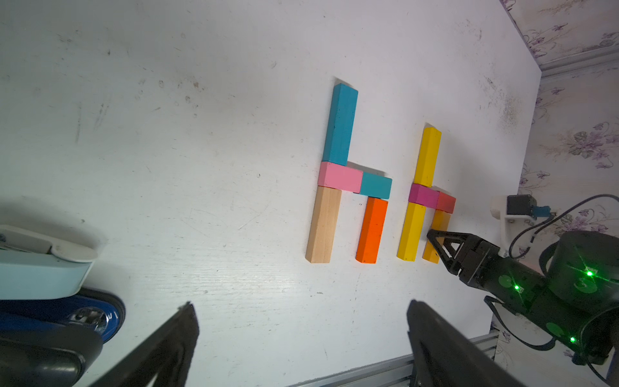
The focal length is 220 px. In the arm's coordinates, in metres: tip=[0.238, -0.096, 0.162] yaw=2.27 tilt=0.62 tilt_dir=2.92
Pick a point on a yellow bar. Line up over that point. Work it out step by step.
Yellow bar: pixel (430, 140)
Where the gripper would land: (235, 227)
Offset right in the image ≈ 0.316 m
Offset up in the image ≈ 0.098 m
Image right, in the arm's axes = (cos(yaw), sin(yaw)) = (cos(2.27), sin(2.27)) = (-0.644, 0.765)
Image up, in the arm's axes = (-sin(yaw), cos(yaw)) = (-0.765, -0.644)
Move = offset right × image right + offset up × image up = 0.316 × (-0.644, 0.765) + 0.098 × (-0.765, -0.644) = (-0.278, 0.179) m
Goal = tip + move = (0.238, -0.096) + (-0.278, 0.179) = (-0.040, 0.083) m
Length of the move = √((-0.278)² + 0.179²) = 0.331 m
Lined up before moving (within 0.02 m)? 0.331 ≥ 0.02, so no
